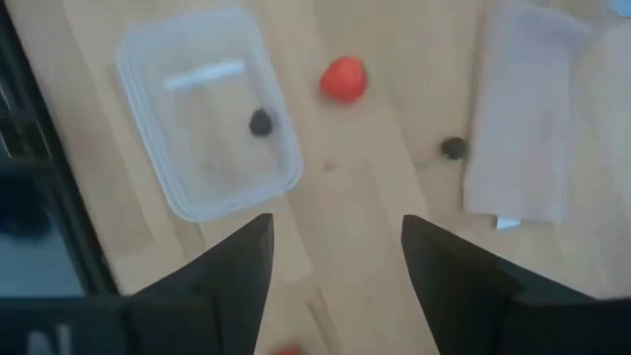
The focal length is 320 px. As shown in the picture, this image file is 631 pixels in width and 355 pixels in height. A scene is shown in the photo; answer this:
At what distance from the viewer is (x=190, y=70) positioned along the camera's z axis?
0.330 metres

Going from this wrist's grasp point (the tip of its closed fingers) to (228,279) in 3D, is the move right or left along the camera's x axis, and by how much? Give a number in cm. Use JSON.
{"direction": "left", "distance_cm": 2.9}

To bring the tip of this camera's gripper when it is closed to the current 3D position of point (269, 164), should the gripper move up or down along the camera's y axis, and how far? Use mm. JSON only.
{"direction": "up", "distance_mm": 32}

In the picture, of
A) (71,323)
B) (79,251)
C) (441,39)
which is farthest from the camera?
(441,39)

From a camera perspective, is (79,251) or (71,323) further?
(79,251)

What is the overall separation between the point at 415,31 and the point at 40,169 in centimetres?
39.4

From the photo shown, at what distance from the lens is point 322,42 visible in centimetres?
34.5

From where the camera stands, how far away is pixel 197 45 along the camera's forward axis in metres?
0.331

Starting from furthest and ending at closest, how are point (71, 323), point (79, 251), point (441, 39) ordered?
point (441, 39) → point (79, 251) → point (71, 323)

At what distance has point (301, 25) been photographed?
0.343m

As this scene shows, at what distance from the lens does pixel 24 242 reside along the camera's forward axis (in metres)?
0.298

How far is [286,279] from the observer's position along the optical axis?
331 millimetres

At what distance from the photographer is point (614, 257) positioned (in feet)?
1.212

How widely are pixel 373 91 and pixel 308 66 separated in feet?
0.245

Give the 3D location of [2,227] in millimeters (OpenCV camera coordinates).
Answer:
(-293, 46, 296)

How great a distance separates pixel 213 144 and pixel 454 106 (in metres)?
0.265

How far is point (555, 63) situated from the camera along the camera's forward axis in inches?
14.34

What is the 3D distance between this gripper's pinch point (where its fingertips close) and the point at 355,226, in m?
0.236

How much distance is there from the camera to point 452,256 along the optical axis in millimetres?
75

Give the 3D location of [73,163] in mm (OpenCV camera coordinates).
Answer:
(-239, -14, 311)

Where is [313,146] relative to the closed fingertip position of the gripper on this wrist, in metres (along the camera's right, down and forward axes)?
(-0.016, -0.051, 0.231)

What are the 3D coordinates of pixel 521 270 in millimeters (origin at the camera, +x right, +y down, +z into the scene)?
(42, 19, 67)

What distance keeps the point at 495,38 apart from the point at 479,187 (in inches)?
6.53

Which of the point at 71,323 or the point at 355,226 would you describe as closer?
the point at 71,323

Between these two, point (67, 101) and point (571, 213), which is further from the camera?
point (571, 213)

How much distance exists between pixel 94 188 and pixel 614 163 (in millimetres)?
575
